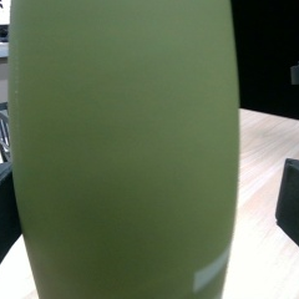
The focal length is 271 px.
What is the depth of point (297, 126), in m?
0.52
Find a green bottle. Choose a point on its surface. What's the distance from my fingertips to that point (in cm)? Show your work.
Where the fingertips would meet: at (152, 167), depth ~ 11.4 cm
Green bottle: at (124, 150), depth ~ 5.2 cm
Ahead = object depth - fingertip depth = 5.2 - 11.4 = -6.2 cm
Right of the fingertips ~ -1.1 cm
Down from the fingertips ~ -0.7 cm
Distance = sqrt(ahead**2 + right**2 + down**2) = sqrt((-6.2)**2 + (-1.1)**2 + (-0.7)**2) = 6.3 cm
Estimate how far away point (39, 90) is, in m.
0.05
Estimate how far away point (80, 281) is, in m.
0.07
